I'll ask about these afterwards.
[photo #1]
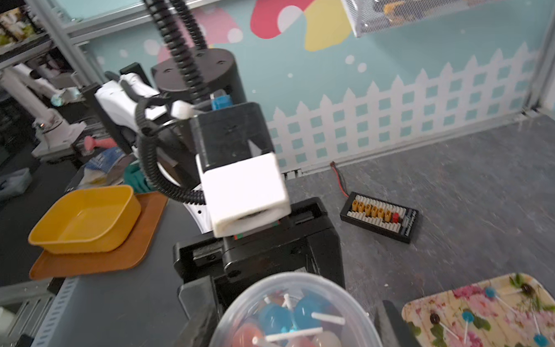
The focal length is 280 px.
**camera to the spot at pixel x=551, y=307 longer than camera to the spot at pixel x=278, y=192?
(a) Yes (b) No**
(a) Yes

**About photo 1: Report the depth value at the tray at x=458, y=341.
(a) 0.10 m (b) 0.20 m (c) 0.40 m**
(c) 0.40 m

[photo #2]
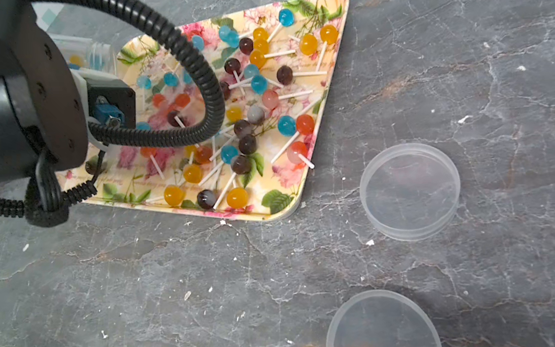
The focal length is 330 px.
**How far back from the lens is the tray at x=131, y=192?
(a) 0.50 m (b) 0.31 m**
(b) 0.31 m

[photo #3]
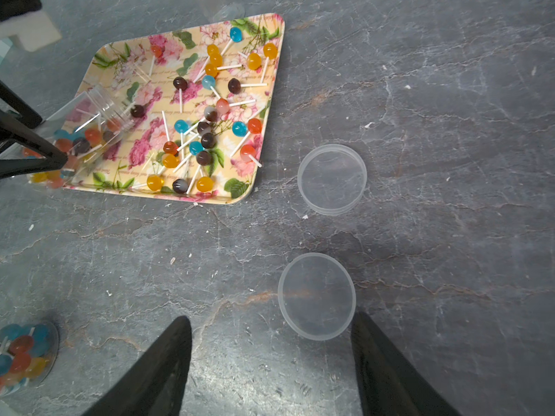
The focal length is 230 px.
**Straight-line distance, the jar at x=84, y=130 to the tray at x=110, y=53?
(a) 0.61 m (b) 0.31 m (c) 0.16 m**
(c) 0.16 m

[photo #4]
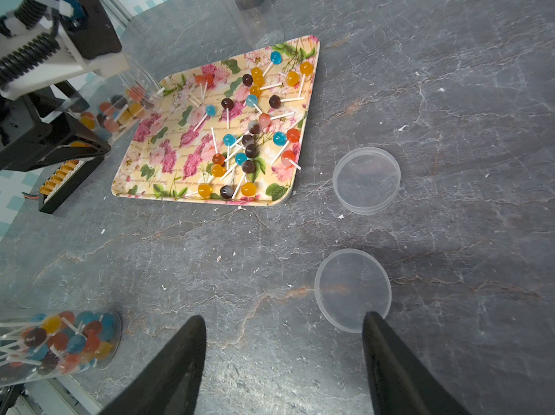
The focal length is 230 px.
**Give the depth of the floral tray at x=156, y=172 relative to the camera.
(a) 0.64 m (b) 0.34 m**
(b) 0.34 m

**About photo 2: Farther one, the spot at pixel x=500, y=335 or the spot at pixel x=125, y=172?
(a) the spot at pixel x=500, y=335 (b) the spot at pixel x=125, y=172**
(b) the spot at pixel x=125, y=172

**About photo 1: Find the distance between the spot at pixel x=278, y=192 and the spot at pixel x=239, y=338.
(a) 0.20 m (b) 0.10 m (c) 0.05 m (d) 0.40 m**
(c) 0.05 m

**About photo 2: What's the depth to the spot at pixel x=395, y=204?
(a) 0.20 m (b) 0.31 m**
(a) 0.20 m

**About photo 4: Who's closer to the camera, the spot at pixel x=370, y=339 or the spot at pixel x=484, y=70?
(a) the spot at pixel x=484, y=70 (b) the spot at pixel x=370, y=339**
(b) the spot at pixel x=370, y=339

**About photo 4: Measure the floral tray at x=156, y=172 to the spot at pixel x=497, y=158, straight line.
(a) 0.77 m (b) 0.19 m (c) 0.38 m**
(c) 0.38 m

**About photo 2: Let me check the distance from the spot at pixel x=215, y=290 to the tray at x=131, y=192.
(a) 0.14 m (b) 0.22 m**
(a) 0.14 m

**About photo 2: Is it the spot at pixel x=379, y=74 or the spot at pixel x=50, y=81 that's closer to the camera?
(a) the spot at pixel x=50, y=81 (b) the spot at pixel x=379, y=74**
(a) the spot at pixel x=50, y=81

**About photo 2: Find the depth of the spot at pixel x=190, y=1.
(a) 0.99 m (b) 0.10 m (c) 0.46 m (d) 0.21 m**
(c) 0.46 m

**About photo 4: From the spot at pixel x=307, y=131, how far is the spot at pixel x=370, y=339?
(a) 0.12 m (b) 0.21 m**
(b) 0.21 m

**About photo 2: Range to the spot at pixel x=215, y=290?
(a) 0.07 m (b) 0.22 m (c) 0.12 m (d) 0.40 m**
(b) 0.22 m

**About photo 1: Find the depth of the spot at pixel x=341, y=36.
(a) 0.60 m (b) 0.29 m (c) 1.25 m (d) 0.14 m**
(a) 0.60 m

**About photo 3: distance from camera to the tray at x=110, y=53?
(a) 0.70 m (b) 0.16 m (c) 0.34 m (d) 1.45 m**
(c) 0.34 m

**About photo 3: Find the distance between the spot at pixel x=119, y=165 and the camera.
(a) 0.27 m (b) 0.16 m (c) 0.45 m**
(a) 0.27 m

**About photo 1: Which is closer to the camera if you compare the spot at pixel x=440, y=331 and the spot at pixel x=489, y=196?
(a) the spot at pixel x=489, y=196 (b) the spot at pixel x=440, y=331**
(b) the spot at pixel x=440, y=331

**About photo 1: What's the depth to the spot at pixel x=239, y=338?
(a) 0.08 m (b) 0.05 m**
(a) 0.08 m

